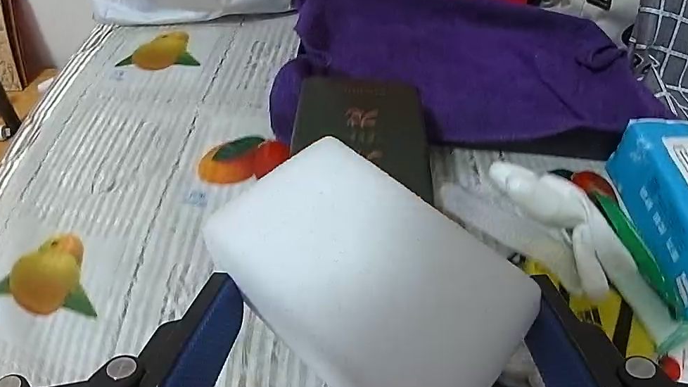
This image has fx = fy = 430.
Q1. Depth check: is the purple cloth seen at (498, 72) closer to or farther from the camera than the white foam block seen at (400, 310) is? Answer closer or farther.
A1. farther

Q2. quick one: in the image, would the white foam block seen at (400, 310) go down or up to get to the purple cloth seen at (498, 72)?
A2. up

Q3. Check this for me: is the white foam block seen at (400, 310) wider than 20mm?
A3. yep

